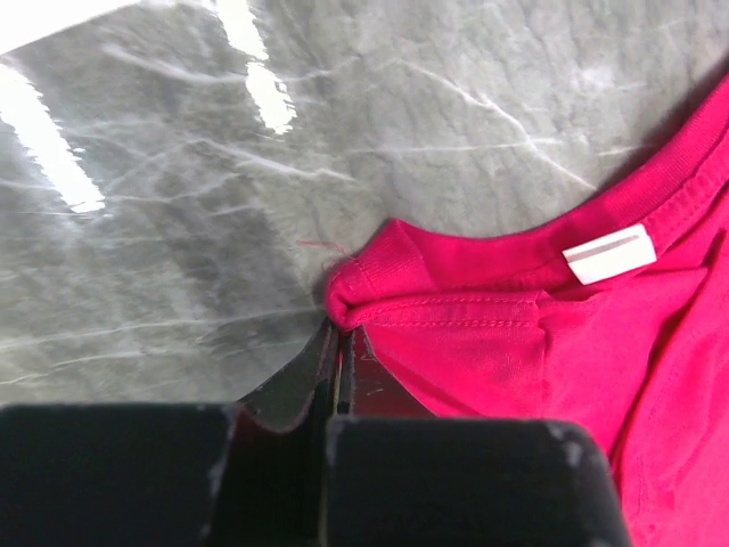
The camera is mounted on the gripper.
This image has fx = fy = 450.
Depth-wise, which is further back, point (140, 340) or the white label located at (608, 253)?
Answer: Looks like the white label located at (608, 253).
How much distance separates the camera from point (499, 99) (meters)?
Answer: 0.143 m from the camera.
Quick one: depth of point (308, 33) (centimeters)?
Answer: About 11.7 cm.
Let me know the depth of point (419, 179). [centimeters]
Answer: Point (419, 179) sits about 14.4 cm away.
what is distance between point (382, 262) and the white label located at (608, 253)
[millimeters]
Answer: I get 85 mm.
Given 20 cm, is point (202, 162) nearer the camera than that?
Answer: yes
